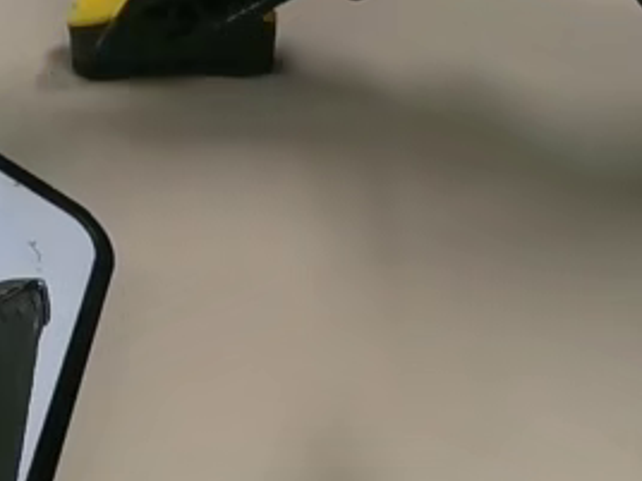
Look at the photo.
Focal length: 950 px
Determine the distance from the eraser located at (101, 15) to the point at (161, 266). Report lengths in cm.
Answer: About 11.9cm.
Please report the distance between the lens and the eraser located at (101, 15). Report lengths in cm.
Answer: About 30.8cm.
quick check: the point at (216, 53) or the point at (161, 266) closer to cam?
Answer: The point at (161, 266).
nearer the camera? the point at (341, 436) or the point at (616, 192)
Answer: The point at (341, 436).
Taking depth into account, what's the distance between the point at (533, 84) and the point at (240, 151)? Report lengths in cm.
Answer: About 10.7cm.
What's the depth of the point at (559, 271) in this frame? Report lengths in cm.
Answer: About 23.6cm.
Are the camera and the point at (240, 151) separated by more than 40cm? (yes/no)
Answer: No.
